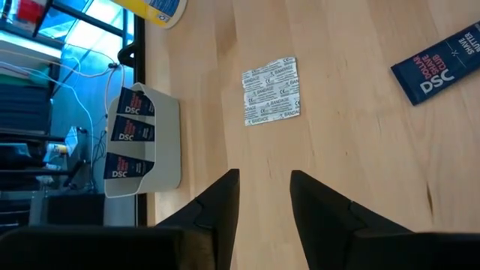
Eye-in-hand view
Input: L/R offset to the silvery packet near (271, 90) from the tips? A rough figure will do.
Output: 3cm to the right
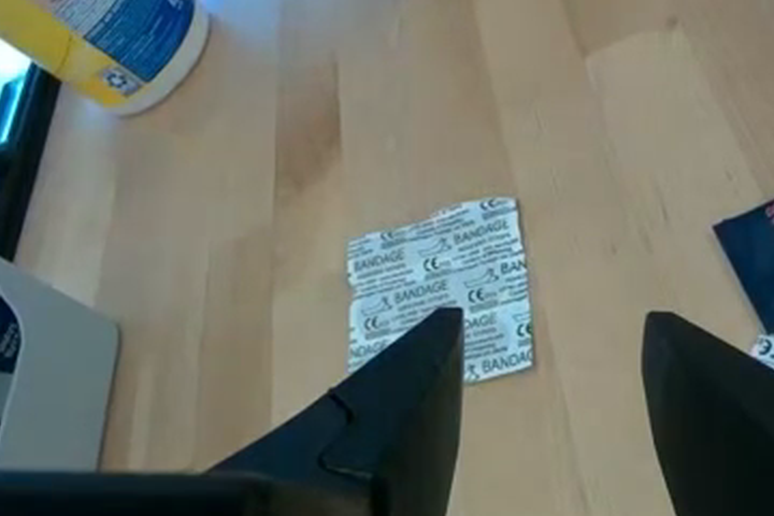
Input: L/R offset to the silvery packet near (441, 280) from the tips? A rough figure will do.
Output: 3cm to the left
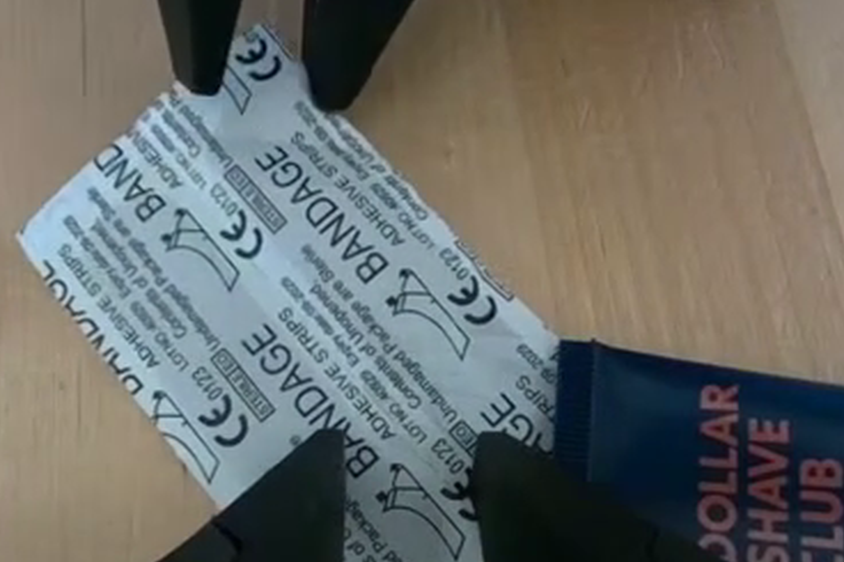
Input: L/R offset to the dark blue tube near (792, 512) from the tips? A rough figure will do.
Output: 5cm to the right
